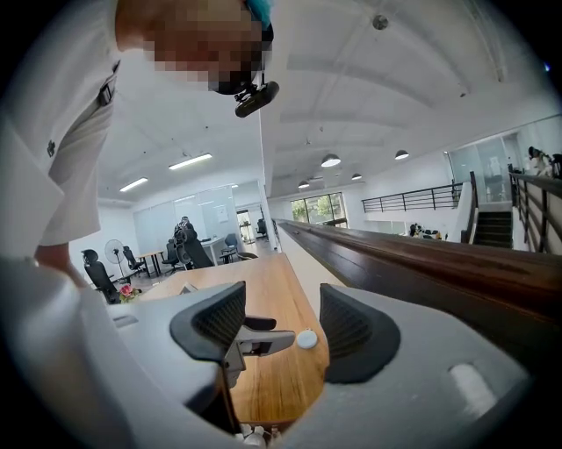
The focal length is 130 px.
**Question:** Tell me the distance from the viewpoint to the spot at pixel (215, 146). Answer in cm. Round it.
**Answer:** 352 cm

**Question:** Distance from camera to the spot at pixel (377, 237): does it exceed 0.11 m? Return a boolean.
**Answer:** true

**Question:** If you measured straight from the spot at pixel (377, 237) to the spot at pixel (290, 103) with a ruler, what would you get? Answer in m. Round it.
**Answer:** 3.53 m

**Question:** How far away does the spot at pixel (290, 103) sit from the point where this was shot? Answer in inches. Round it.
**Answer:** 98 in

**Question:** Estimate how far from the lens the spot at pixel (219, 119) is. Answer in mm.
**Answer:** 2613 mm

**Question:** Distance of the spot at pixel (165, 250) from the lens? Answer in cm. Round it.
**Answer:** 370 cm

